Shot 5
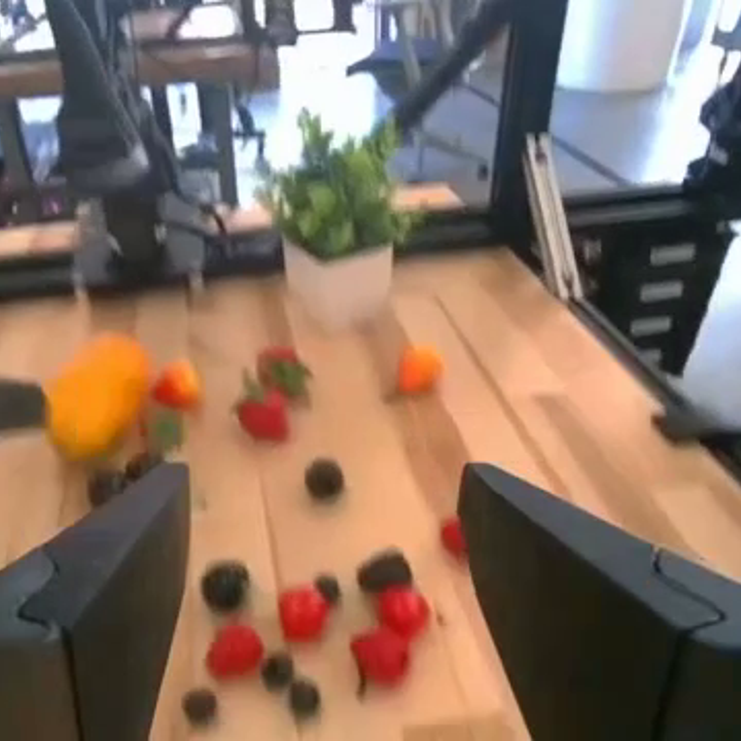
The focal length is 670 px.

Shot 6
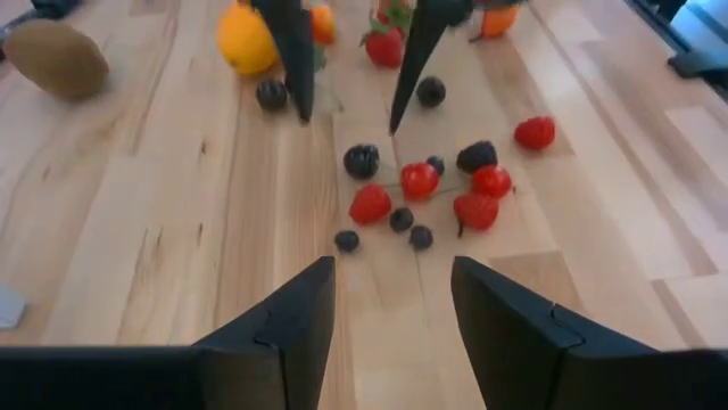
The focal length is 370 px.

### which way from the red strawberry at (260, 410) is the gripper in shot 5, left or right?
right

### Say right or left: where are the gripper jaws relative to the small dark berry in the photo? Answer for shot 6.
right

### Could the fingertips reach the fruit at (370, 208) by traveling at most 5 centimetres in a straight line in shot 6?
no

